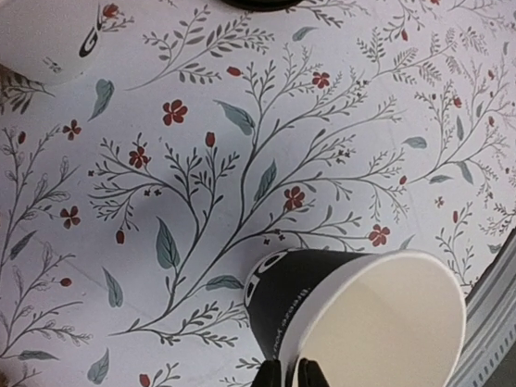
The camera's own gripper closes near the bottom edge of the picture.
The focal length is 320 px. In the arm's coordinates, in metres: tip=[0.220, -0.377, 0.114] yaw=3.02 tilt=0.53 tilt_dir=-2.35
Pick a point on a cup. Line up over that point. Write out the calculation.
Cup: pixel (379, 319)
Spot straight below the gripper: (290, 372)
Offset right in the image ~ 0.066 m
Offset up in the image ~ -0.007 m (measured parallel to the ground, though from here the point appears above the landing spot)
Image right, in the arm's axes = (cos(yaw), sin(yaw)) = (cos(3.02), sin(3.02)) = (-0.993, 0.121)
Image up, in the arm's axes = (-sin(yaw), cos(yaw)) = (-0.121, -0.993)
Move = offset right * image right + offset up * image up = 0.066 * (-0.993, 0.121) + (-0.007) * (-0.121, -0.993) = (-0.065, 0.015) m
Goal = tip + move = (0.220, -0.377) + (-0.065, 0.015) = (0.155, -0.362) m
Distance to move = sqrt((-0.065)**2 + 0.015**2) = 0.067 m
Lined up already (within 0.02 m)? 0.067 >= 0.02, so no
